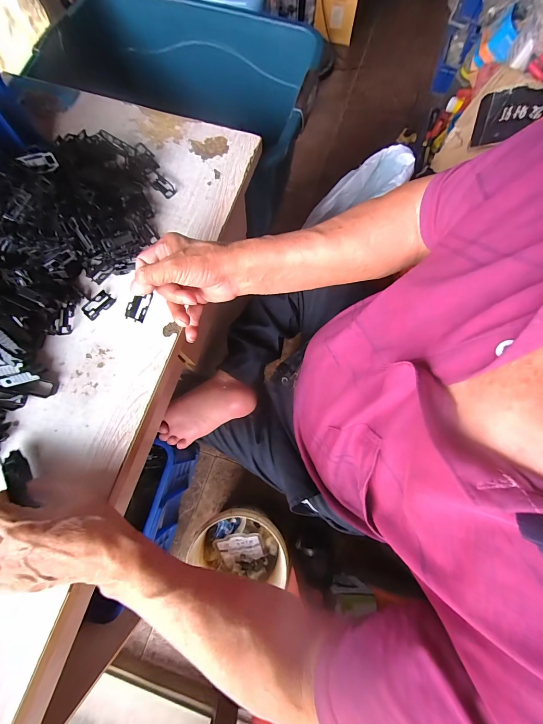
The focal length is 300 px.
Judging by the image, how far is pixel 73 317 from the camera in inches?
15.10

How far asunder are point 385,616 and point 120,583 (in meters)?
0.23

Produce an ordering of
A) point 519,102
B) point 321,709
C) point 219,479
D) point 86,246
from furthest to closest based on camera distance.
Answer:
point 219,479, point 519,102, point 86,246, point 321,709

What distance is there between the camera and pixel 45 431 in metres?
0.35

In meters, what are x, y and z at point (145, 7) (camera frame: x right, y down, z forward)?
(-0.290, -0.813, 0.681)

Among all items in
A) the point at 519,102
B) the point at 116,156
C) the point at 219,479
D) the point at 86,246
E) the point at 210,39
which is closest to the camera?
the point at 86,246

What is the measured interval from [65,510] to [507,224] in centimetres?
43.9

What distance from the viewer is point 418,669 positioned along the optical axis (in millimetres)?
194

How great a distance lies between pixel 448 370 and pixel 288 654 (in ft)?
0.92

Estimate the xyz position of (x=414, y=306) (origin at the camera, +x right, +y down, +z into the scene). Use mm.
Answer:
(125, -49, 260)

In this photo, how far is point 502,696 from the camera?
0.486ft

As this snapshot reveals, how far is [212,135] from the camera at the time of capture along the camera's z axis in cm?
47.1

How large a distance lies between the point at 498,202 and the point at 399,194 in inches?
4.50

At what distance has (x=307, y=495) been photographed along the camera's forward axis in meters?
0.45

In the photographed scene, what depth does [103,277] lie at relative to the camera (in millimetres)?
399

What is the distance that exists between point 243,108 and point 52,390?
0.92m

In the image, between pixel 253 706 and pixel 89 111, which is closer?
pixel 253 706

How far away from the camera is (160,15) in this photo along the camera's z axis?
0.68 metres

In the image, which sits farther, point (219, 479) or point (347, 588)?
point (219, 479)

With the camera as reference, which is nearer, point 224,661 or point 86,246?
point 224,661

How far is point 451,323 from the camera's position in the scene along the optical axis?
0.701ft

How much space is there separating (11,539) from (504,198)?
0.48 meters

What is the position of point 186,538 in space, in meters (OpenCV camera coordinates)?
(-0.289, 0.599, 1.008)
